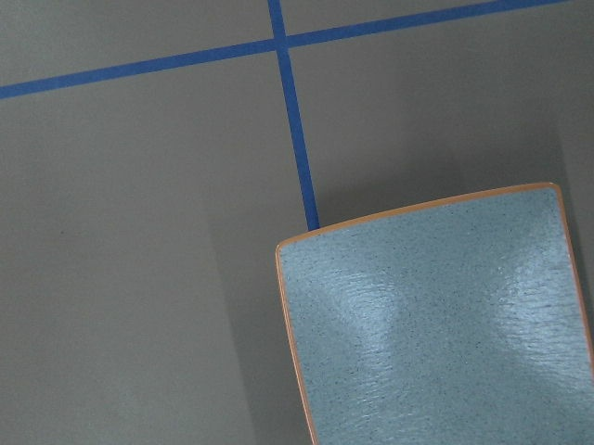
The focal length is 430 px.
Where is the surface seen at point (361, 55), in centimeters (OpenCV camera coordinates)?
(5.4, -14.2, 36.0)

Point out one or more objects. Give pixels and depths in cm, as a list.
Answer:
- plate (436,316): 30.8 cm

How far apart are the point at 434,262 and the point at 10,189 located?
0.345 m

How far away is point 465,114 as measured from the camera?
36.3 centimetres

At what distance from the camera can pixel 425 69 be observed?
0.362 m

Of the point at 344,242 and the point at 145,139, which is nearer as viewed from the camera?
the point at 344,242

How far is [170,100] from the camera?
0.358 m

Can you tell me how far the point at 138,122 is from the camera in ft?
1.175

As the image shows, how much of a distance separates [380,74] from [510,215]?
155 millimetres

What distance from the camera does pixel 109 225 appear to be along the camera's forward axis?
360 mm

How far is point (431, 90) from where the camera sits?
362 mm

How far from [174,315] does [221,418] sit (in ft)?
0.316

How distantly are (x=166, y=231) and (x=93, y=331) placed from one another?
0.344 feet

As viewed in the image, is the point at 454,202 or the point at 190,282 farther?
the point at 190,282

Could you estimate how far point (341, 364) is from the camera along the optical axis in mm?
308

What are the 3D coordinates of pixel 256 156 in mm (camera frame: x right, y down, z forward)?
(-34, -57, 361)

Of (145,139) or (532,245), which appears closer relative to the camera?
(532,245)

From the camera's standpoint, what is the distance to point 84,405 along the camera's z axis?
1.192 ft
